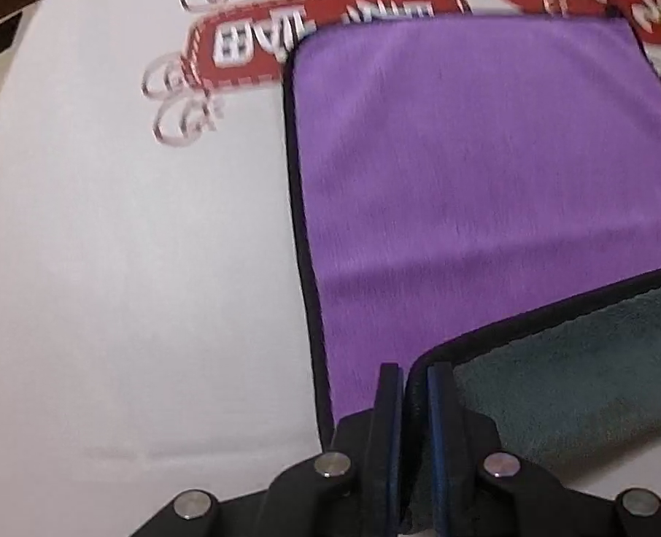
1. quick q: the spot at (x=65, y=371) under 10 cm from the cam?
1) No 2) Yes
1) No
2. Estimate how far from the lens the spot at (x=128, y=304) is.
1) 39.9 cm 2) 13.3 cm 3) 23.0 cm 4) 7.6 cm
3) 23.0 cm
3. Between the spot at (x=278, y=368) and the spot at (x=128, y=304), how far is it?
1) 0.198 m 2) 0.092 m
2) 0.092 m
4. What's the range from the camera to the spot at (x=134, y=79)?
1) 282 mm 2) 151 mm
1) 282 mm
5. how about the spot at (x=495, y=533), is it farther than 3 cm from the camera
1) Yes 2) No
1) Yes
